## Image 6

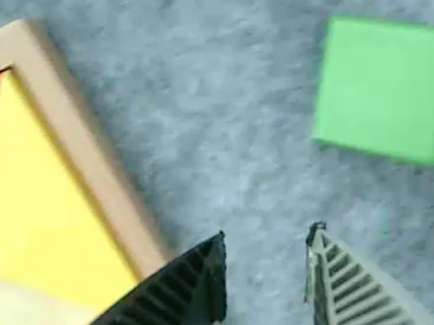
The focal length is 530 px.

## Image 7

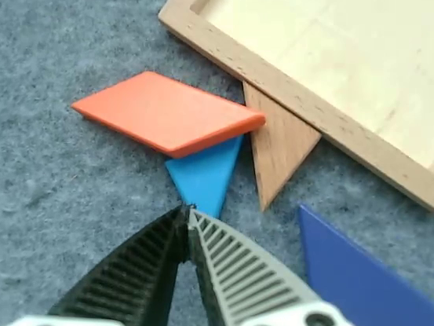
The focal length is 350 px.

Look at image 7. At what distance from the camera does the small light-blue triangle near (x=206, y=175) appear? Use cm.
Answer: It's about 12.5 cm away.
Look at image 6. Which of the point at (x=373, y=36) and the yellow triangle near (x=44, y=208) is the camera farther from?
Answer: Looks like the yellow triangle near (x=44, y=208).
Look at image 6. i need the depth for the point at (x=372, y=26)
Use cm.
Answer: Approximately 13.0 cm.
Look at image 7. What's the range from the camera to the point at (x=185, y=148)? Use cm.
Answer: Depth: 11.7 cm.
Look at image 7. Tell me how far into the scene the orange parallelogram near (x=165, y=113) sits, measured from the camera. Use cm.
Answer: That's 12.1 cm.
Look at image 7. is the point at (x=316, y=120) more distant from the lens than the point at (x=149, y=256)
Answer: yes
